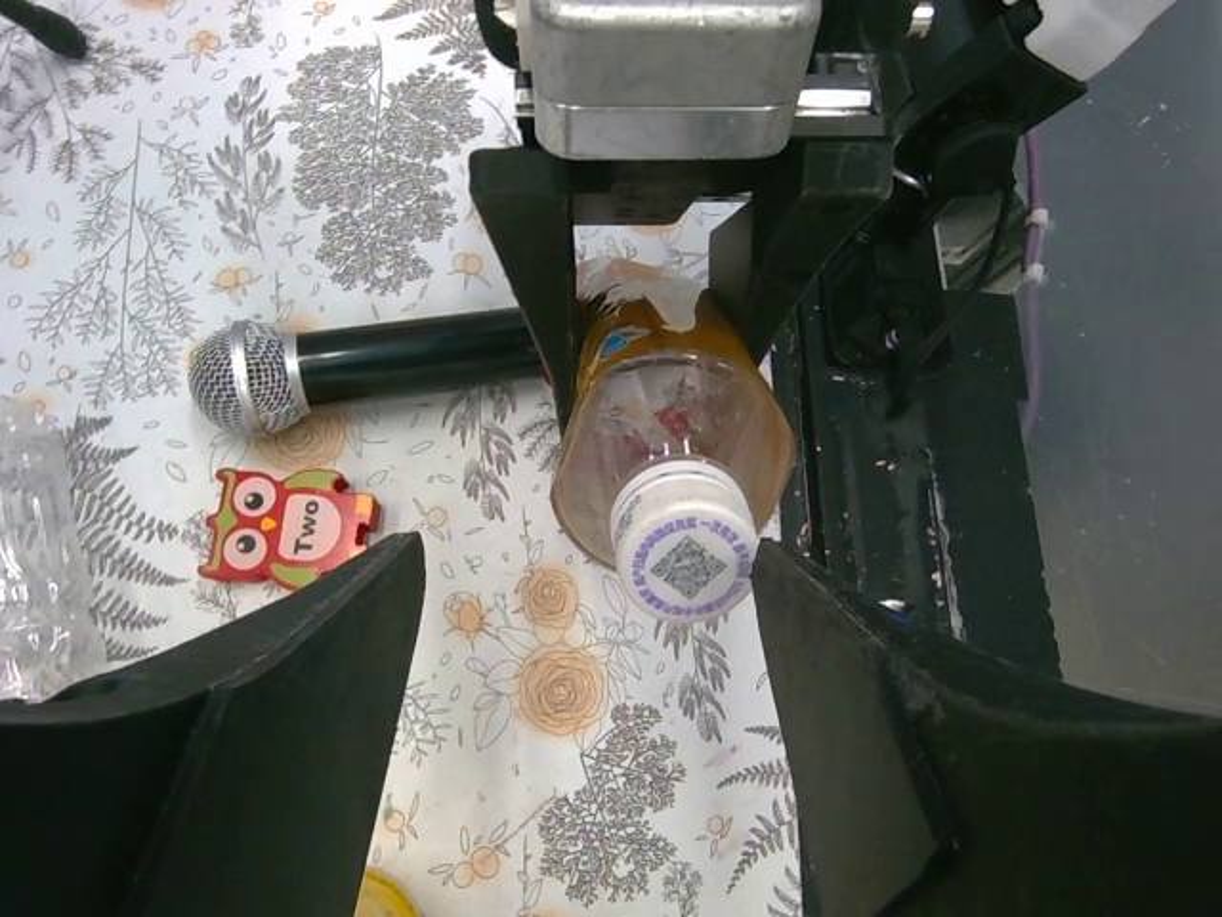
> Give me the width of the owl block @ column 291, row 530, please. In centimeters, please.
A grasp on the owl block @ column 291, row 530 requires a jaw opening of about 6.6 cm.
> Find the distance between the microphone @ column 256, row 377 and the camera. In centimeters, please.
The microphone @ column 256, row 377 sits 30.9 cm from the camera.
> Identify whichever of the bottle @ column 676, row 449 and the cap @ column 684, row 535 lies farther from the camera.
In this photo, of the bottle @ column 676, row 449 and the cap @ column 684, row 535, the more distant one is the bottle.
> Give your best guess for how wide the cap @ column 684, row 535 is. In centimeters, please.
Side to side, the width of the cap @ column 684, row 535 is about 2.9 cm.
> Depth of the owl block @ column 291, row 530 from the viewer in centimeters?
In camera coordinates, the owl block @ column 291, row 530 has a depth of 32.4 cm.
